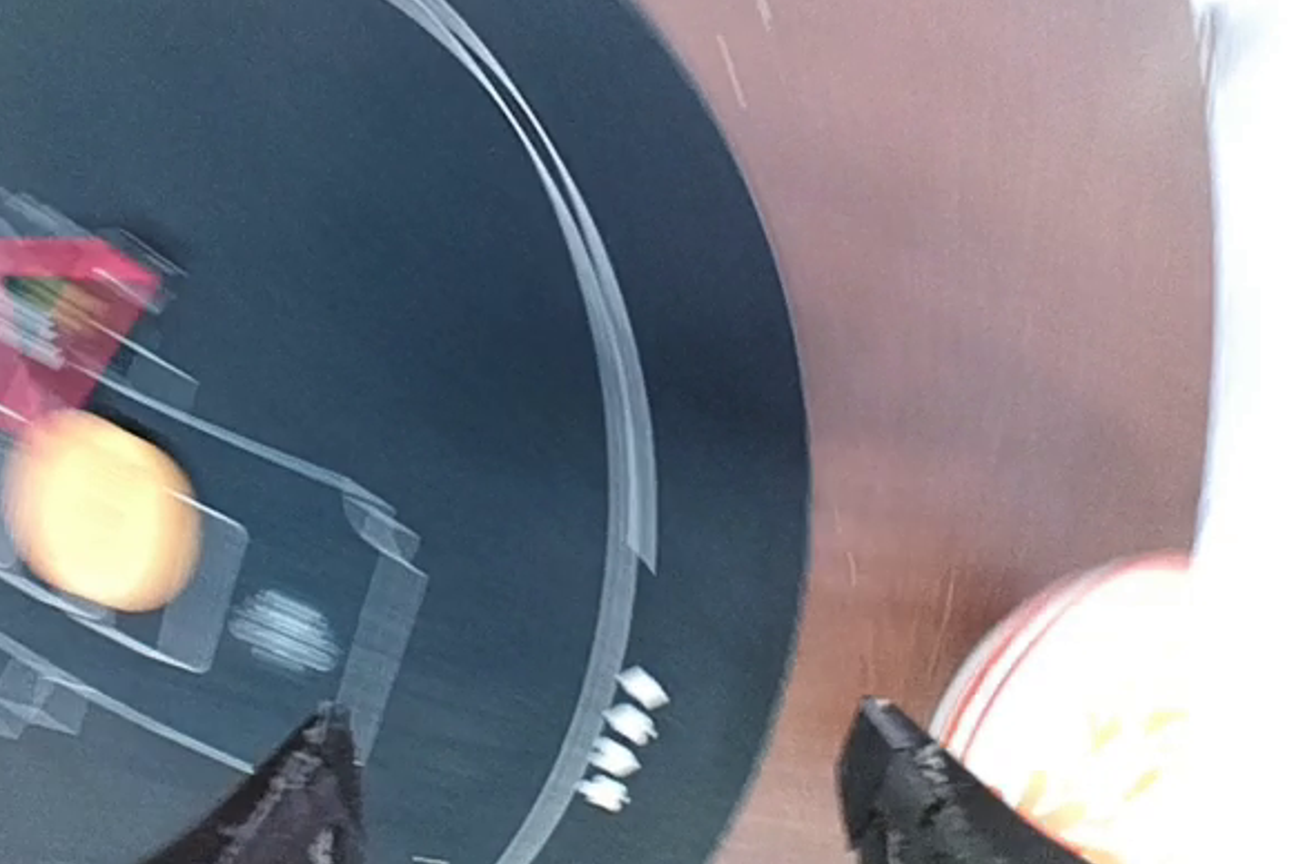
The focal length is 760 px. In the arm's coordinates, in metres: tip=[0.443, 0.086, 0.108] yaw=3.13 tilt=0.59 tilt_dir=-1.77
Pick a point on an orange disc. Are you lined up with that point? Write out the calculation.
Orange disc: pixel (101, 513)
Where the gripper would land: (560, 626)
Gap right in the picture ≈ -0.123 m
Gap up in the picture ≈ 0.026 m
Picture right, in the arm's axes = (cos(yaw), sin(yaw)) = (cos(3.13), sin(3.13)) = (-1.000, 0.012)
Picture up, in the arm's axes = (-sin(yaw), cos(yaw)) = (-0.012, -1.000)
Move = gap right · picture right + gap up · picture up = -0.123 · (-1.000, 0.012) + 0.026 · (-0.012, -1.000) = (0.123, -0.027) m
New position = tip + move = (0.443, 0.086) + (0.123, -0.027) = (0.566, 0.059) m
Distance to move = √(0.123² + (-0.027)²) = 0.126 m
Lined up (within 0.02 m)? 0.126 ≥ 0.02, so no
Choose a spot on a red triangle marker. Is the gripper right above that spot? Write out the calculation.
Red triangle marker: pixel (52, 306)
Where the gripper would land: (560, 626)
Gap right in the picture ≈ -0.139 m
Gap up in the picture ≈ 0.080 m
Picture right, in the arm's axes = (cos(yaw), sin(yaw)) = (cos(3.13), sin(3.13)) = (-1.000, 0.012)
Picture up, in the arm's axes = (-sin(yaw), cos(yaw)) = (-0.012, -1.000)
Move = gap right · picture right + gap up · picture up = -0.139 · (-1.000, 0.012) + 0.080 · (-0.012, -1.000) = (0.138, -0.082) m
New position = tip + move = (0.443, 0.086) + (0.138, -0.082) = (0.581, 0.004) m
Distance to move = √(0.138² + (-0.082)²) = 0.161 m
Lined up (within 0.02 m)? 0.161 ≥ 0.02, so no
